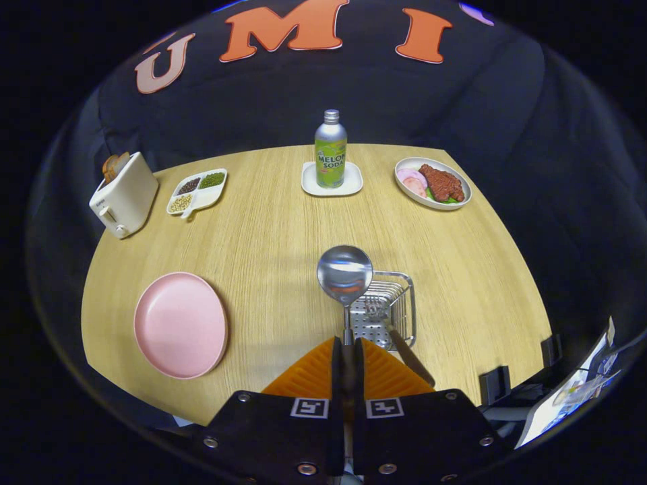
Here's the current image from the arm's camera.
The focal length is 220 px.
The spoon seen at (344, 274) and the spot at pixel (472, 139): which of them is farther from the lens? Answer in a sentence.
For the spoon seen at (344, 274) versus the spot at pixel (472, 139), the deeper object is the spot at pixel (472, 139).
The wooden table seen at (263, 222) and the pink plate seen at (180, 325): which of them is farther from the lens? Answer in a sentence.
For the wooden table seen at (263, 222) versus the pink plate seen at (180, 325), the deeper object is the wooden table.
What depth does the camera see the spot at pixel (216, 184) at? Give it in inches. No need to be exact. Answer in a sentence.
The spot at pixel (216, 184) appears at a camera distance of 20 inches.
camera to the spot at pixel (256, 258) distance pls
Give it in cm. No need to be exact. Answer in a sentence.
Looking through the camera, the spot at pixel (256, 258) is about 38 centimetres away.
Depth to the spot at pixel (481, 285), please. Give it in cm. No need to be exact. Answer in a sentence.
From where the picture was taken, the spot at pixel (481, 285) is about 32 centimetres away.
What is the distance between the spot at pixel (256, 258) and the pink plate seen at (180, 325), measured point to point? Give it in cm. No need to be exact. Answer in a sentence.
In the real scene, the spot at pixel (256, 258) and the pink plate seen at (180, 325) are separated by 20 centimetres, point to point.
